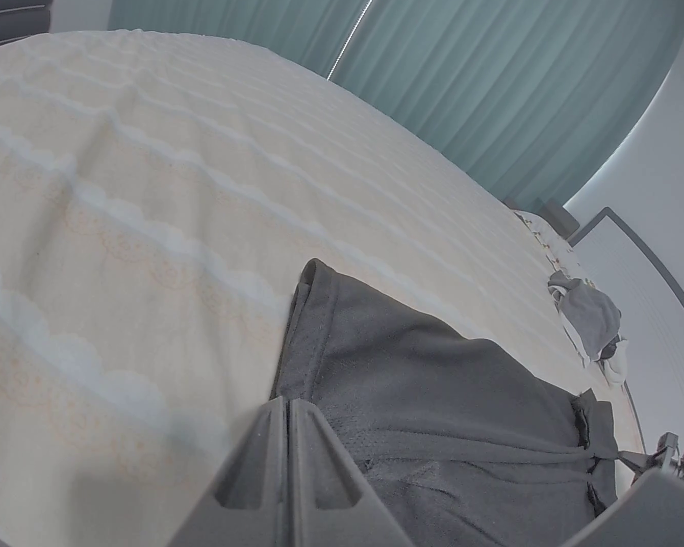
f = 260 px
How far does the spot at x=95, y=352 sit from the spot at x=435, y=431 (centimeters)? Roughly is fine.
Approximately 17 centimeters

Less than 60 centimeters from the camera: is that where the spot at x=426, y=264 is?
Yep

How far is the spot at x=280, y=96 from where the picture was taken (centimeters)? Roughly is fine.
Approximately 41 centimeters

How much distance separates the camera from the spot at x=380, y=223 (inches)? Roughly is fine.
Approximately 11 inches

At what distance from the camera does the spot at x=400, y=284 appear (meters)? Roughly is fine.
Approximately 0.22 meters

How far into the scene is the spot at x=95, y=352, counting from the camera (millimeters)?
Approximately 71 millimeters

